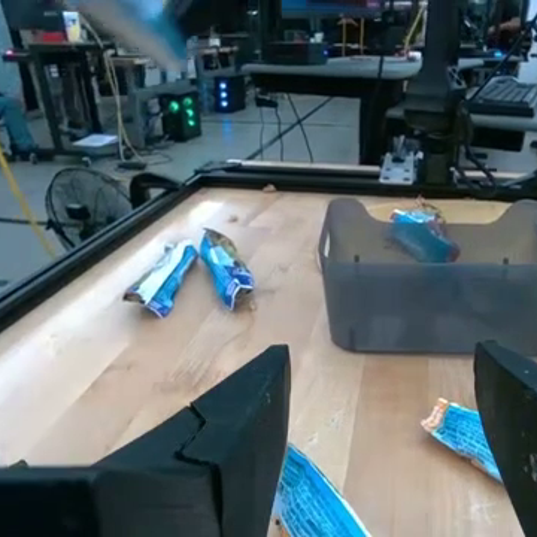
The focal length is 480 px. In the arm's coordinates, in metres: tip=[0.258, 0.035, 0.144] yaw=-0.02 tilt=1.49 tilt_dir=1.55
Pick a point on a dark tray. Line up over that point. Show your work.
Dark tray: at (452, 291)
Where the gripper would land: below the picture
Error right in the picture ≈ 0.076 m
Error up in the picture ≈ 0.219 m
Picture right, in the arm's axes = (cos(yaw), sin(yaw)) = (cos(-0.02), sin(-0.02)) = (1.000, -0.020)
Picture up, in the arm's axes = (-sin(yaw), cos(yaw)) = (0.020, 1.000)
Move = error right * picture right + error up * picture up = 0.076 * (1.000, -0.020) + 0.219 * (0.020, 1.000) = (0.080, 0.217) m
New position = tip + move = (0.258, 0.035) + (0.080, 0.217) = (0.338, 0.252) m
Length of the move = sqrt(0.080^2 + 0.217^2) = 0.231 m
Lined up already (within 0.02 m)? 0.231 >= 0.02, so no
